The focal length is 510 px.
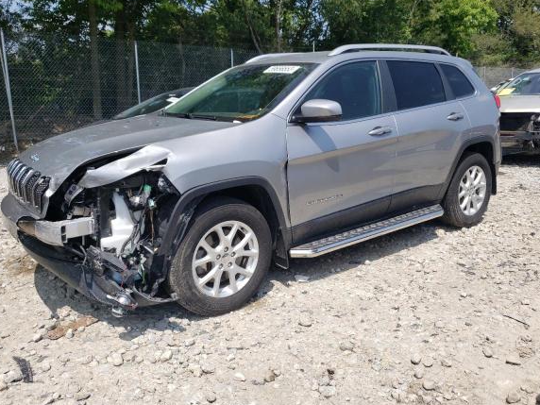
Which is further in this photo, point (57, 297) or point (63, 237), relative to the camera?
point (57, 297)

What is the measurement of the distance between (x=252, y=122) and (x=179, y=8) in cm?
1281

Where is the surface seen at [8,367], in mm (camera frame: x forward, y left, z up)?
(3140, 1618, -1023)

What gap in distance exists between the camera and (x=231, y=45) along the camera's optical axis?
17.9 meters

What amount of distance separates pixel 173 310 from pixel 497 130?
4215 millimetres

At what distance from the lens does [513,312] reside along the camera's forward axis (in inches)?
152

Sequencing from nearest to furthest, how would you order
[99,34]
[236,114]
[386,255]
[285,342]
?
[285,342], [236,114], [386,255], [99,34]

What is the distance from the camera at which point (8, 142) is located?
36.5 feet

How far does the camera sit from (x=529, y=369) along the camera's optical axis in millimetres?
3151

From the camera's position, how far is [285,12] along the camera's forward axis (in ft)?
61.1

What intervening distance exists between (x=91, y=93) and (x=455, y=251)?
33.1 ft

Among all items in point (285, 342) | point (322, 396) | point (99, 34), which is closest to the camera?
point (322, 396)

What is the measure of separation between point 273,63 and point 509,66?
1460 inches

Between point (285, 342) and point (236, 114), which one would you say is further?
point (236, 114)

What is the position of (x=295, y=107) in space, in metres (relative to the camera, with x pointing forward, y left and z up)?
(4.00, -0.20, 0.75)

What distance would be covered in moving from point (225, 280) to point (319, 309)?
0.75 metres

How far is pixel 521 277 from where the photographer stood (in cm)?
450

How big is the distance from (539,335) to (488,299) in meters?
0.55

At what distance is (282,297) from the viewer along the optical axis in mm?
4067

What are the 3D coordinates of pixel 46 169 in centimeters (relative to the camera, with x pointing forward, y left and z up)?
(350, 155, 23)

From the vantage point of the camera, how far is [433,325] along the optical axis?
12.0ft

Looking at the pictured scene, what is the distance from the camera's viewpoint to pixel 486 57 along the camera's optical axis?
35006 millimetres

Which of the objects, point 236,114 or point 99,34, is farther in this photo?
point 99,34
